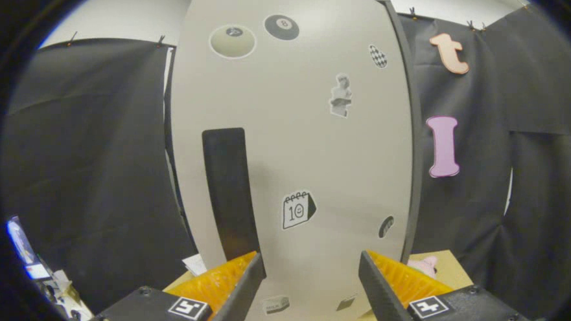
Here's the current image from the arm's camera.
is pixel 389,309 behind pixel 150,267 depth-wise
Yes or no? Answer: no
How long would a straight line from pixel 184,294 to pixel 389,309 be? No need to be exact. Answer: 11 cm
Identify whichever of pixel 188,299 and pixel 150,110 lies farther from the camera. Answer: pixel 150,110
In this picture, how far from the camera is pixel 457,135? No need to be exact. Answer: 71 cm
